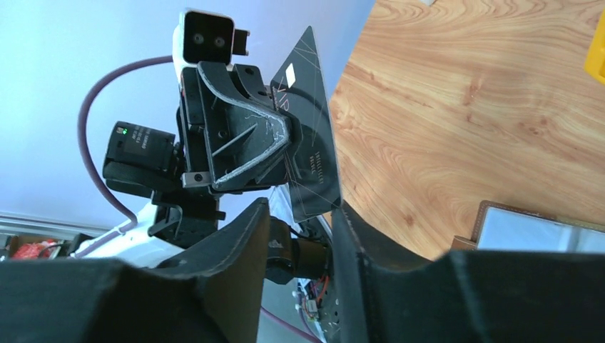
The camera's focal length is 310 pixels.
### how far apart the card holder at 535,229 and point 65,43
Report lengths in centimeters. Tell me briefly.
The card holder at 535,229 and point 65,43 sit about 70.4 cm from each other.

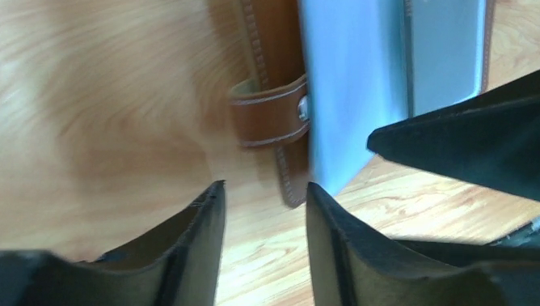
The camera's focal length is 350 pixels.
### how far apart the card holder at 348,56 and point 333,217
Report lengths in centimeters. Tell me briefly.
The card holder at 348,56 and point 333,217 sit about 7.0 cm from each other.

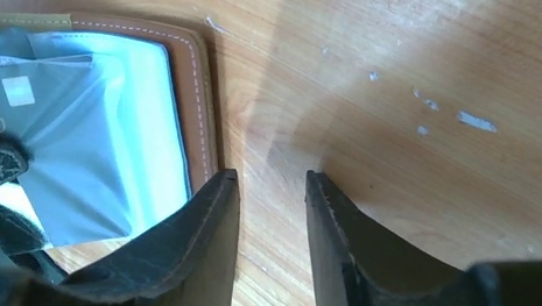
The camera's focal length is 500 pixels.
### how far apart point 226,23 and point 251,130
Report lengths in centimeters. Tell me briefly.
Point 226,23 and point 251,130 sit about 3.4 cm from each other.

